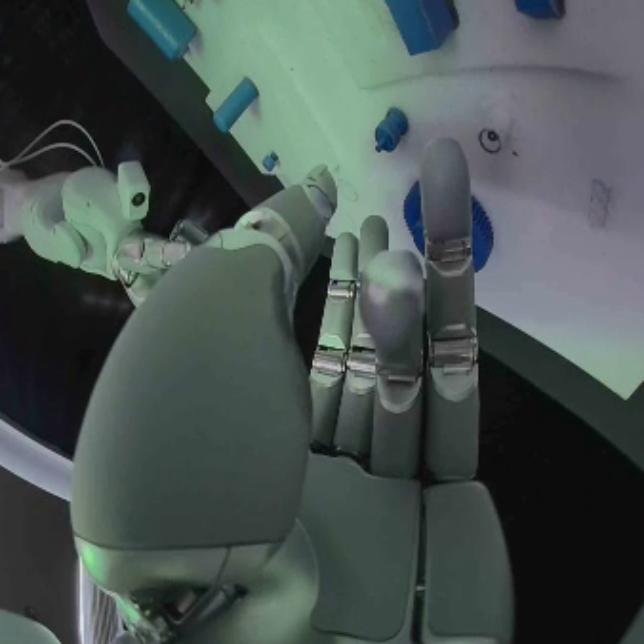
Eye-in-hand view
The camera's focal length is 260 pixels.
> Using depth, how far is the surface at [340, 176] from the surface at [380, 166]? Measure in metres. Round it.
0.05
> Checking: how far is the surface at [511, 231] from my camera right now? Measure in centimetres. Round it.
13
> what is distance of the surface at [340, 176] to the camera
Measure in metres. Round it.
0.21
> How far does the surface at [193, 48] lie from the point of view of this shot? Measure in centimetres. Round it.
18
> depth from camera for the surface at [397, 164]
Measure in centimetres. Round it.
15
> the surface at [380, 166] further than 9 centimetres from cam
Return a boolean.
True
